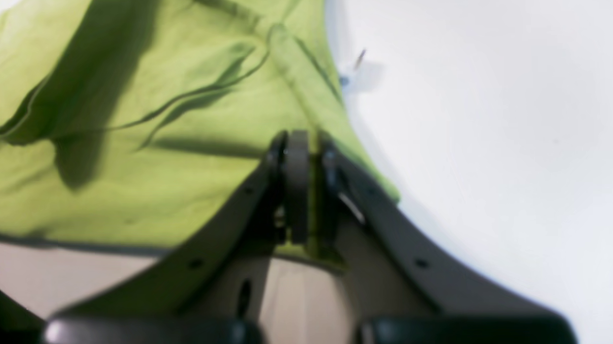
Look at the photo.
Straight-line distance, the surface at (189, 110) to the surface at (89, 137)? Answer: about 6.7cm
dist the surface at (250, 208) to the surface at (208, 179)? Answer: about 7.6cm
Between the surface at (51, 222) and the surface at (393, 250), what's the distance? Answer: about 19.0cm
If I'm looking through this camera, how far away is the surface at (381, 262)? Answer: about 6.5cm
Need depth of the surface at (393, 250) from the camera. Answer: about 6.1cm
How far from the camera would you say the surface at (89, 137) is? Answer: about 16.1cm
